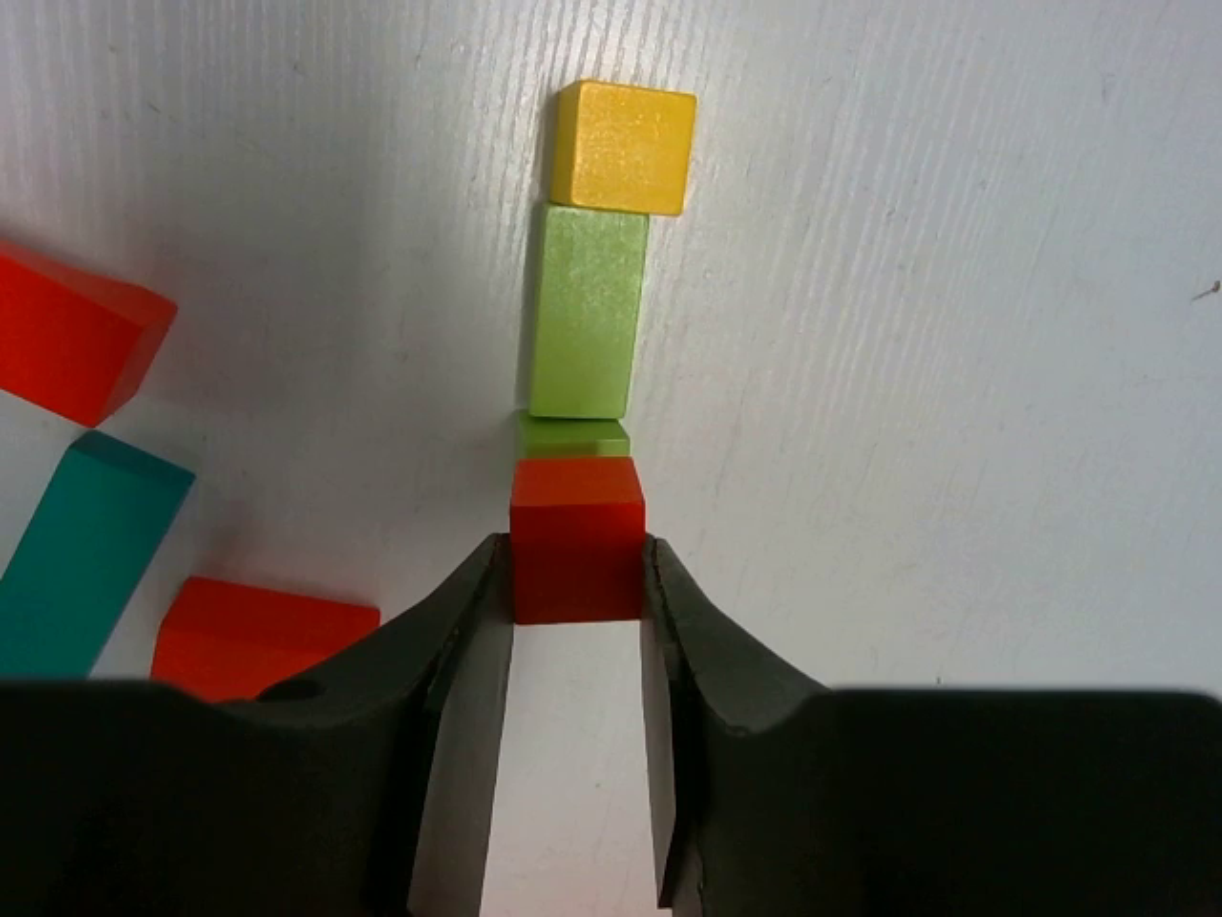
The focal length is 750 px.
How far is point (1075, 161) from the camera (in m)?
0.200
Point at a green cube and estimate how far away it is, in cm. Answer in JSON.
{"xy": [575, 436], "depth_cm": 18.0}
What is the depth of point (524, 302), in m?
0.185
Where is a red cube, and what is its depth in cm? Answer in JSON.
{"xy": [575, 545], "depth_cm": 14.5}
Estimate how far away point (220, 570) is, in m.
0.194
